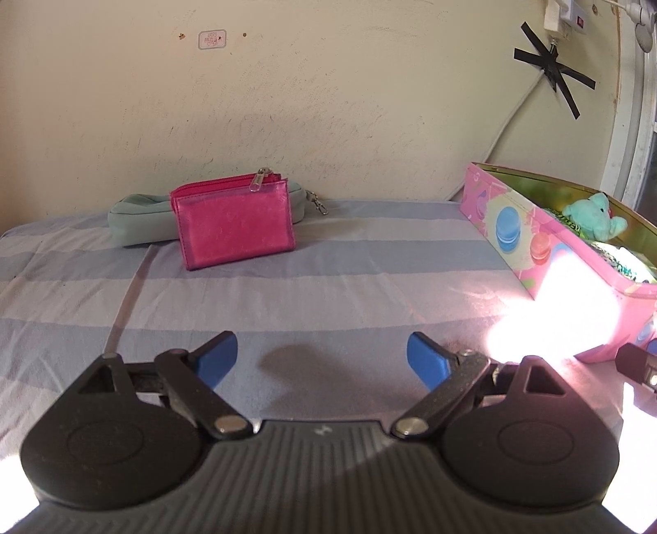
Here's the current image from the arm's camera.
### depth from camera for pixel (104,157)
32.5 centimeters

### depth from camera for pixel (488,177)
30.8 centimeters

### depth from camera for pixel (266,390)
15.3 centimeters

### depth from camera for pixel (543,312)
20.5 centimeters

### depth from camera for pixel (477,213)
34.1 centimeters

